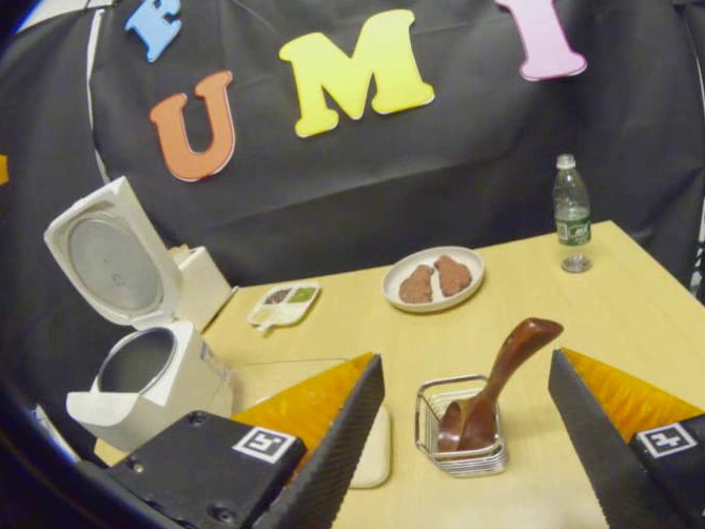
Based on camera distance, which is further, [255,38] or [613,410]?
[255,38]

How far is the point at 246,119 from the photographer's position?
82.0cm

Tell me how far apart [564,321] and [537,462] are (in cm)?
25.1

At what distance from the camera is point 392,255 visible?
87.4 centimetres

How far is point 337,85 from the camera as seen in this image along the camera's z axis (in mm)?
737

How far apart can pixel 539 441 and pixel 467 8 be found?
3.161 ft

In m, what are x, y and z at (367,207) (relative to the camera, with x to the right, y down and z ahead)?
(0.034, -0.160, 0.833)

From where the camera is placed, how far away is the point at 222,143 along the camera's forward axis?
33.83 inches

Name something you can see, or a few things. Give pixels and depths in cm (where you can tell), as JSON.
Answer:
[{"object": "small divided dish", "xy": [286, 304], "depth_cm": 77.3}, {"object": "white rice cooker", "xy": [148, 377]}, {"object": "clear water bottle", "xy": [570, 211]}, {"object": "wire chopstick holder", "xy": [477, 468]}, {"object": "brown wooden spoon", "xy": [501, 377], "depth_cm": 24.1}, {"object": "light wooden bench", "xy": [627, 304], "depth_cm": 37.8}]

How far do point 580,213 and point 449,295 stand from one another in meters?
0.281

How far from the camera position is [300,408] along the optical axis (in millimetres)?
111

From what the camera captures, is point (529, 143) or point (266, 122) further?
point (266, 122)

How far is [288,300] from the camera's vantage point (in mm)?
784

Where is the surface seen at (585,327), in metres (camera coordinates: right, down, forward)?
(0.318, 0.113, 0.389)

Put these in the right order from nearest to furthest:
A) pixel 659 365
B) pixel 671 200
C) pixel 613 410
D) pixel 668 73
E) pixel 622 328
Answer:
pixel 613 410 < pixel 659 365 < pixel 622 328 < pixel 668 73 < pixel 671 200

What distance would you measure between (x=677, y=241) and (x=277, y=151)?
1.171 metres

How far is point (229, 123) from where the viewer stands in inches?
32.80

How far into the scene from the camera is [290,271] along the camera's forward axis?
0.971 metres
